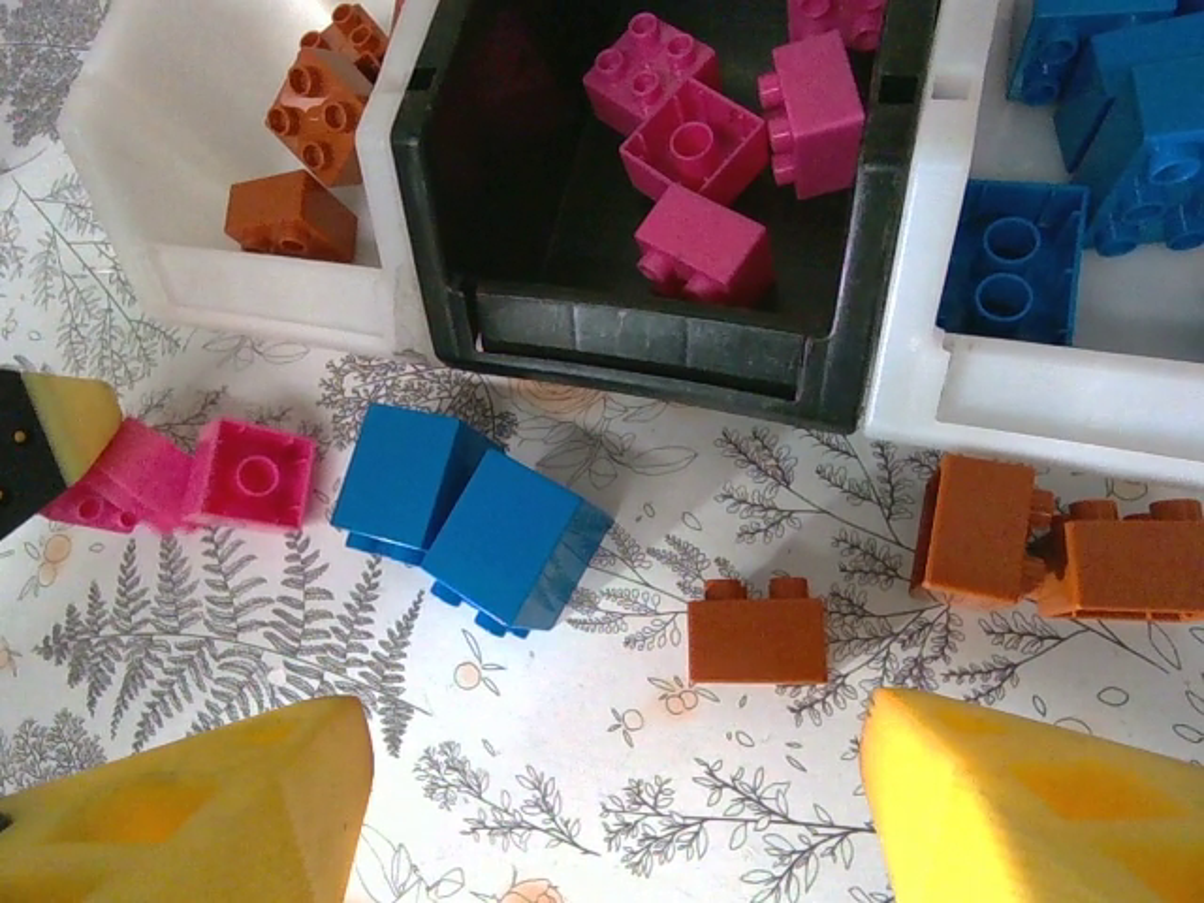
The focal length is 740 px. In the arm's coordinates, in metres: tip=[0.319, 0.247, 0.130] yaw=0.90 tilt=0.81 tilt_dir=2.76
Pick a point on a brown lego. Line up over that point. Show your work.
Brown lego: at (757, 631)
Spot straight below the gripper: (734, 713)
Gap right in the image ~ 0.011 m
Gap up in the image ~ 0.019 m
Image right, in the arm's axes = (cos(yaw), sin(yaw)) = (cos(0.90), sin(0.90)) = (0.622, 0.783)
Image up, in the arm's axes = (-sin(yaw), cos(yaw)) = (-0.783, 0.622)
Move = gap right * image right + gap up * image up = 0.011 * (0.622, 0.783) + 0.019 * (-0.783, 0.622) = (-0.008, 0.020) m
New position = tip + move = (0.319, 0.247) + (-0.008, 0.020) = (0.311, 0.267) m
Distance to move = sqrt((-0.008)**2 + 0.020**2) = 0.022 m
Lined up already (within 0.02 m)? 0.022 >= 0.02, so no
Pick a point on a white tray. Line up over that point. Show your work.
White tray: at (1054, 396)
Spot straight below the gripper: (734, 713)
Gap right in the image ~ 0.079 m
Gap up in the image ~ 0.065 m
Image right, in the arm's axes = (cos(yaw), sin(yaw)) = (cos(0.90), sin(0.90)) = (0.622, 0.783)
Image up, in the arm's axes = (-sin(yaw), cos(yaw)) = (-0.783, 0.622)
Move = gap right * image right + gap up * image up = 0.079 * (0.622, 0.783) + 0.065 * (-0.783, 0.622) = (-0.002, 0.102) m
New position = tip + move = (0.319, 0.247) + (-0.002, 0.102) = (0.317, 0.349) m
Distance to move = sqrt((-0.002)**2 + 0.102**2) = 0.102 m
Lined up already (within 0.02 m)? 0.102 >= 0.02, so no
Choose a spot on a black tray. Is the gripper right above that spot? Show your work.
Black tray: at (640, 347)
Spot straight below the gripper: (734, 713)
Gap right in the image ~ -0.012 m
Gap up in the image ~ 0.091 m
Image right, in the arm's axes = (cos(yaw), sin(yaw)) = (cos(0.90), sin(0.90)) = (0.622, 0.783)
Image up, in the arm's axes = (-sin(yaw), cos(yaw)) = (-0.783, 0.622)
Move = gap right * image right + gap up * image up = -0.012 * (0.622, 0.783) + 0.091 * (-0.783, 0.622) = (-0.079, 0.047) m
New position = tip + move = (0.319, 0.247) + (-0.079, 0.047) = (0.240, 0.294) m
Distance to move = sqrt((-0.079)**2 + 0.047**2) = 0.092 m
Lined up (within 0.02 m)? 0.092 >= 0.02, so no
